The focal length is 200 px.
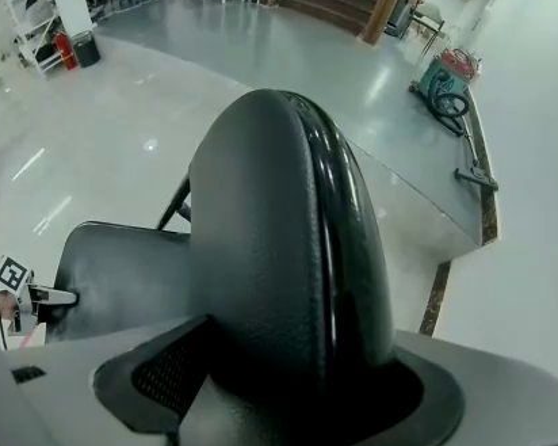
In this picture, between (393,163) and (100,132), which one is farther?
(100,132)

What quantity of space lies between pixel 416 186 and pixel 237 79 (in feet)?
3.245

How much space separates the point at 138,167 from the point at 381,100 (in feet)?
4.697

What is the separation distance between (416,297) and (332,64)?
1512 millimetres

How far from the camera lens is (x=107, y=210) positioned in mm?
800

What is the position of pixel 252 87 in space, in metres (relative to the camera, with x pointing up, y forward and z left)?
(0.653, 0.872, 0.125)

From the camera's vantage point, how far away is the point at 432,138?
101.5 centimetres

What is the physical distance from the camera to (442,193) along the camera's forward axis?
0.822m

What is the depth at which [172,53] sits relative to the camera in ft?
3.101

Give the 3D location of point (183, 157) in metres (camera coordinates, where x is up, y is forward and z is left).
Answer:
(0.339, 0.977, 0.496)

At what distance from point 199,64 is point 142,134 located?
516 mm

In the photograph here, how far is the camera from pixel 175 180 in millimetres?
919

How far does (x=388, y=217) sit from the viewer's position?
999 mm

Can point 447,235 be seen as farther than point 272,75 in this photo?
No

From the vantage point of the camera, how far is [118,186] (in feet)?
2.812

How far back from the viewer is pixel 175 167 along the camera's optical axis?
3.108ft

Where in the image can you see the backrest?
(297, 214)

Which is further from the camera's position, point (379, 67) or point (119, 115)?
point (379, 67)
